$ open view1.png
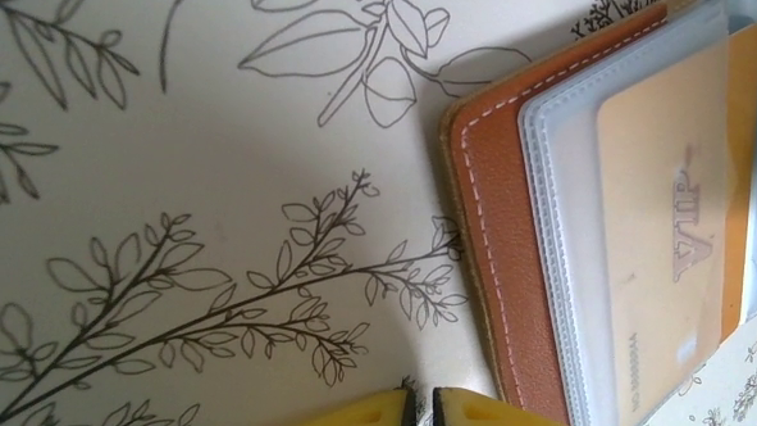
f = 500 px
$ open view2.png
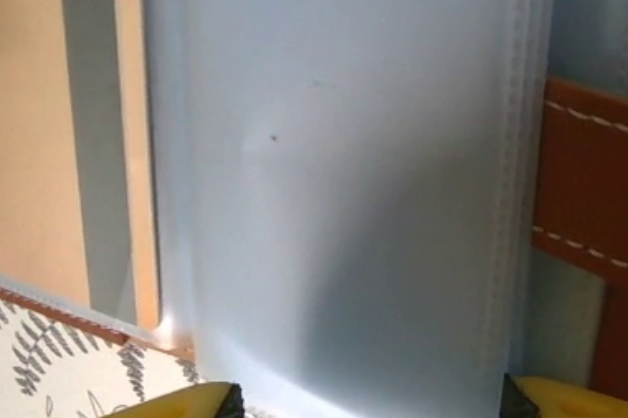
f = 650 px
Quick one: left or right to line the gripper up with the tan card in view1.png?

right

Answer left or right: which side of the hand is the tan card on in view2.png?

left

